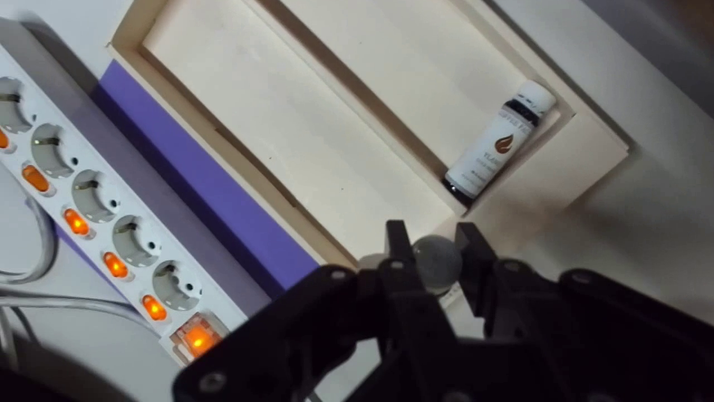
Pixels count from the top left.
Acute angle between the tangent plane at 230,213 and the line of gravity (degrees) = 90
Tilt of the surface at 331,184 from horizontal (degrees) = 1
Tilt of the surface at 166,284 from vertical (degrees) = 34
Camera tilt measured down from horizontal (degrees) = 73
